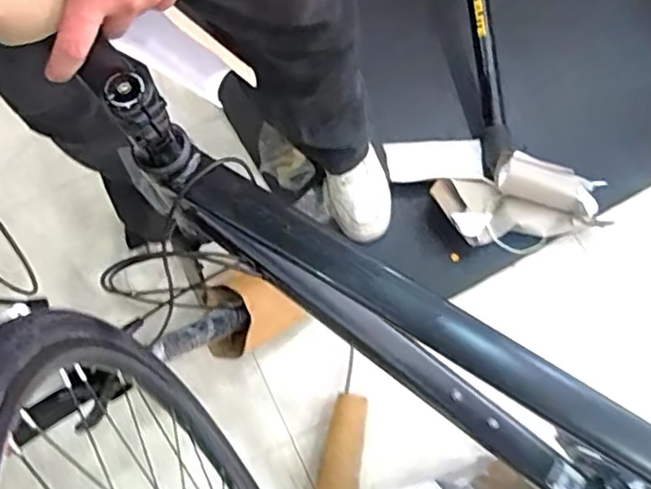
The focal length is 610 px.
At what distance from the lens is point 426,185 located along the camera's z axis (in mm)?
1105

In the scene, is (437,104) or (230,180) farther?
(437,104)

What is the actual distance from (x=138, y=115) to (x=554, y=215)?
0.816 meters

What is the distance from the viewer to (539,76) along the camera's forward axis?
1.380 m

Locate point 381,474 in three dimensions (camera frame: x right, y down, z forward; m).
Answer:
(0.087, 0.355, 0.944)

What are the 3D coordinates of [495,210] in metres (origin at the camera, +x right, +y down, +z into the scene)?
(0.294, -0.059, 1.056)

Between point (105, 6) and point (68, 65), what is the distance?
0.053 meters

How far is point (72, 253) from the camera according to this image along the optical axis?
3.687ft

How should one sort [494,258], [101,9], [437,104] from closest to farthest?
[101,9]
[494,258]
[437,104]

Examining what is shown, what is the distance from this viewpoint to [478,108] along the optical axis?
45.81 inches

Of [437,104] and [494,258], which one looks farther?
[437,104]

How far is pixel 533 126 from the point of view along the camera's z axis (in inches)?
53.23

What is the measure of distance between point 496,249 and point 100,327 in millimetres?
724

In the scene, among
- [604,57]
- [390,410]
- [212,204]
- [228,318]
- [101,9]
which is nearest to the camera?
[101,9]

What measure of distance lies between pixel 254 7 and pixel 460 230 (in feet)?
1.733

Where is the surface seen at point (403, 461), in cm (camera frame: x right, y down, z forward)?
(11.9, 33.1, 93.2)

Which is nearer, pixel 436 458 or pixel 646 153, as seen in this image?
pixel 436 458

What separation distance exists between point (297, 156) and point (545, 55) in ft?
2.232

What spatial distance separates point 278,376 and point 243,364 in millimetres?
70

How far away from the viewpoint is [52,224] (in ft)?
3.705

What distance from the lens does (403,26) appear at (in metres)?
1.285

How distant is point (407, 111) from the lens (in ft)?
3.969

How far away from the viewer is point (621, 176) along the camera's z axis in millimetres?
1247
